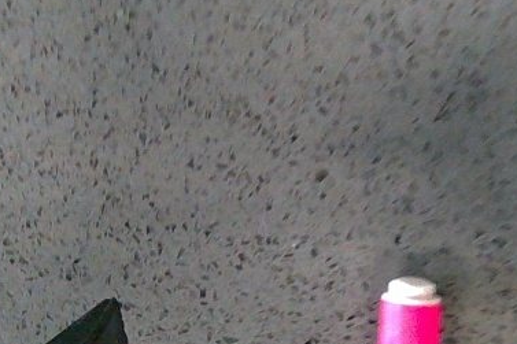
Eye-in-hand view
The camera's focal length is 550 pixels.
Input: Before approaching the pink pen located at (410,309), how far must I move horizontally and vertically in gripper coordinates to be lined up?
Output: Move the gripper 2.2cm right and 2.5cm down.
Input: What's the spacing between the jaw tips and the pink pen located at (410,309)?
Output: 4.4cm, roughly.
